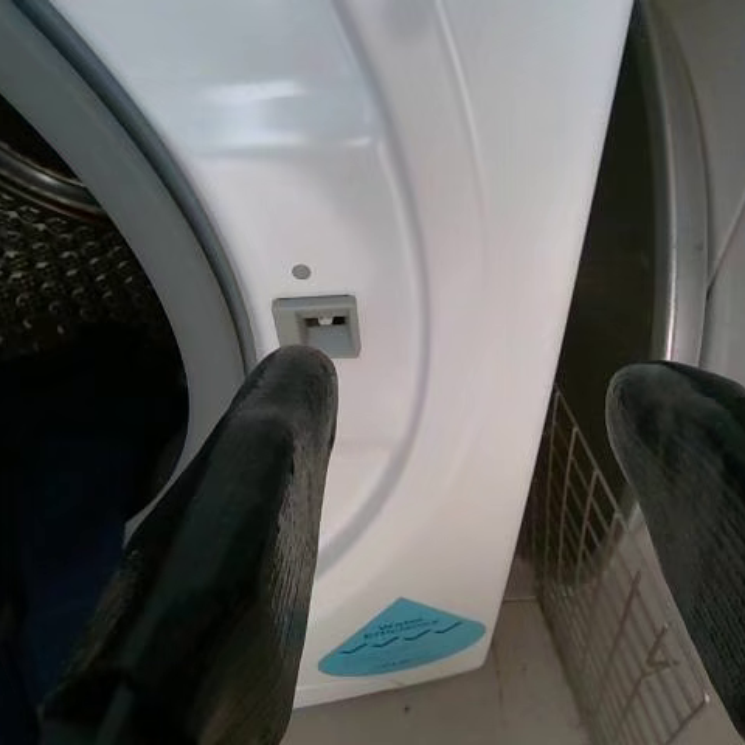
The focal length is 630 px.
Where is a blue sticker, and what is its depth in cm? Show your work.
Location: (412, 635)
Endpoints: (326, 655), (464, 617)
Span in pixels = √((464 - 326)² + (655 - 617)²) = 143 px
Real span ≈ 9.7 cm
Depth = focal length · real span / span in pixels = 630 · 9.7 / 143 = 42.7 cm
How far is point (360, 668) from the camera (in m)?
0.460
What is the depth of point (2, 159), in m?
0.533
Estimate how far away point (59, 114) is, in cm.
16.2
